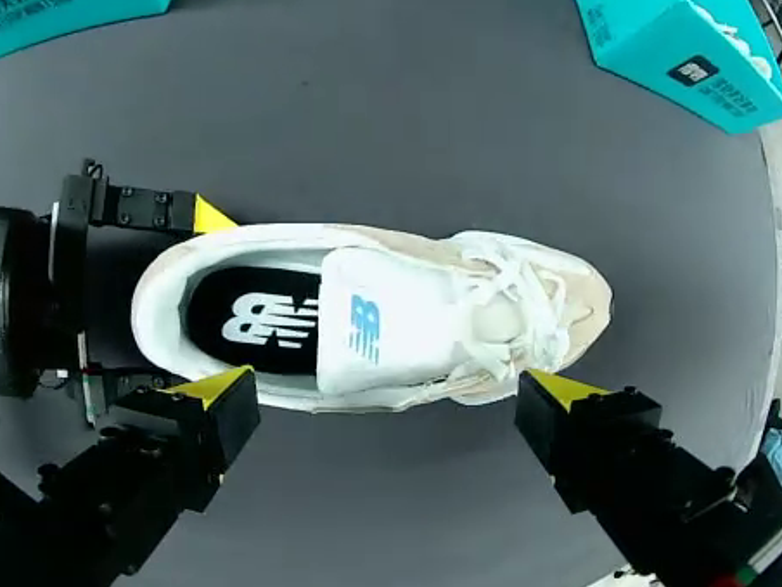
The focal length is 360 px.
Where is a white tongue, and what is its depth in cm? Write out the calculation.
Position in the image: (393, 321)
Edge pixels: (418, 384), (421, 264)
Size in the image = √((421 − 418)² + (384 − 264)²) = 120 px
Physical size ≈ 5.1 cm
Distance from the camera = focal length × physical size ÷ size in the image = 360 × 5.1 ÷ 120 = 15.3 cm
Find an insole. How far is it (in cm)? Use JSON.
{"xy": [248, 316], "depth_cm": 18.7}
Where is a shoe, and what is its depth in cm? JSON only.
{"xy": [352, 317], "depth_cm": 14.1}
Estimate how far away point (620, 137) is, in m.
0.307
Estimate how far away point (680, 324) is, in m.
0.309
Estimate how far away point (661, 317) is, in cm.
30.1
